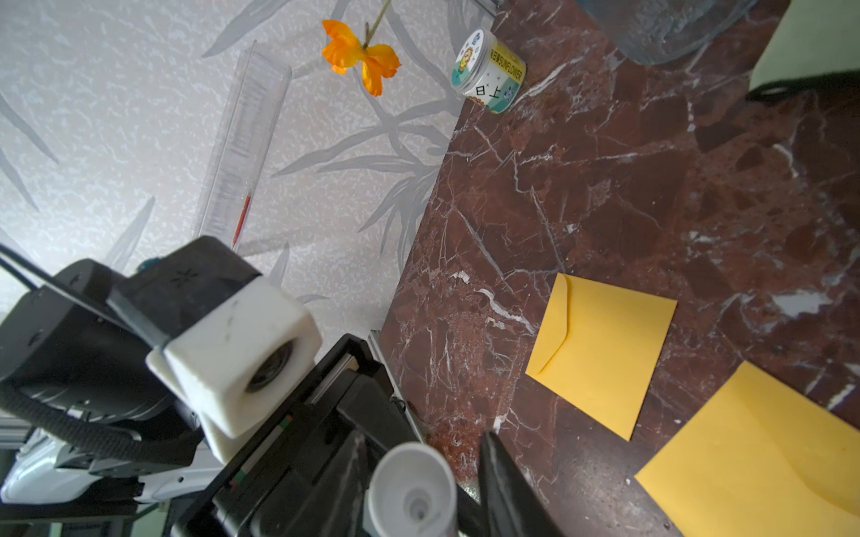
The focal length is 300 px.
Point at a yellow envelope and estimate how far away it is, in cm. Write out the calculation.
Position in the image: (595, 353)
Endpoints: (578, 408), (617, 287)
Span in pixels = √((617 - 578)² + (408 - 287)²) = 127 px
Real span ≈ 10.9 cm
Depth = focal length × real span / span in pixels = 300 × 10.9 / 127 = 25.7 cm
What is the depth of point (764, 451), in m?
0.179
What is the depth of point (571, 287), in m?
0.313
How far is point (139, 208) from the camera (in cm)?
52.9
